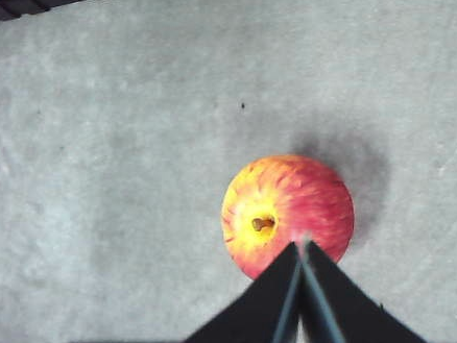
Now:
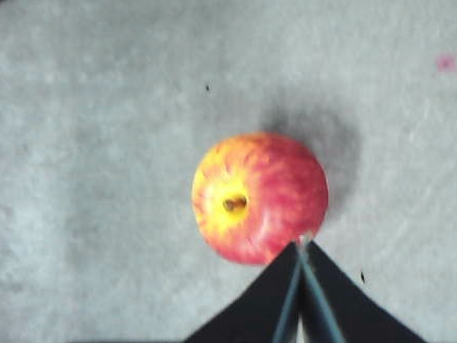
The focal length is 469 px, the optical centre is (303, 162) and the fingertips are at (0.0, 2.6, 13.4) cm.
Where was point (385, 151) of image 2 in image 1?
[414, 183]
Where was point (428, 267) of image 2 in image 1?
[449, 305]
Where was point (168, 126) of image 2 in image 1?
[201, 140]
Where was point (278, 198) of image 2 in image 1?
[307, 222]
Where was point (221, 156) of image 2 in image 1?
[254, 176]
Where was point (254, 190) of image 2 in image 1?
[283, 211]
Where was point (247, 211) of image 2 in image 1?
[275, 231]
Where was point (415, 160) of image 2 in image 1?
[444, 194]
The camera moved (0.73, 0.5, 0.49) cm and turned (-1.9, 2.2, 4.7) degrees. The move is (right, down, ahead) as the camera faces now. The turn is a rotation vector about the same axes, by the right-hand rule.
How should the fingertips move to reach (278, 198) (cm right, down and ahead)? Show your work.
Same point in image 1: (307, 222)
Lens distortion: small
With the camera's turn undone = (307, 222) rotated by (1.9, -2.2, -4.7) degrees = (293, 206)
Disparity in x = 293 − 278 = 15 px
Pixels from centre = 293 − 303 = -10 px
Depth = (focal length × move right − pixels from centre × move ahead) ÷ disparity = (469 × 0.73 − (-10) × 0.49) ÷ 15 = (342.37 − (-4.9)) ÷ 15 = 347.27 ÷ 15 = 23.2 cm
Right of the camera = (x − centre x) × depth ÷ focal length = (278 − 303) × 23.2 ÷ 469 = -1.2 cm
Down from the camera = (y − centre y) × depth ÷ focal length = (198 − 162) × 23.2 ÷ 469 = 1.8 cm
Offset = (right, down, depth) − fingertips = (-1.2, 1.8, 23.2) − (0.0, 2.6, 13.4) = (-1.2, -0.8, 9.8) cm
Between the fingers? no
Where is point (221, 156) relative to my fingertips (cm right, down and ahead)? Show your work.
Same point in image 1: (254, 176)
Lens distortion: small
With the camera's turn undone = (254, 176) rotated by (1.9, -2.2, -4.7) degrees = (236, 165)
Disparity in x = 236 − 221 = 15 px
Pixels from centre = 236 − 303 = -67 px
Depth = (focal length × move right − pixels from centre × move ahead) ÷ disparity = (469 × 0.73 − (-67) × 0.49) ÷ 15 = (342.37 − (-32.83)) ÷ 15 = 375.2 ÷ 15 = 25.0 cm
Right of the camera = (x − centre x) × depth ÷ focal length = (221 − 303) × 25.0 ÷ 469 = -4.4 cm
Down from the camera = (y − centre y) × depth ÷ focal length = (156 − 162) × 25.0 ÷ 469 = -0.3 cm
Offset = (right, down, depth) − fingertips = (-4.4, -0.3, 25.0) − (0.0, 2.6, 13.4) = (-4.4, -2.9, 11.6) cm
Between the fingers? no
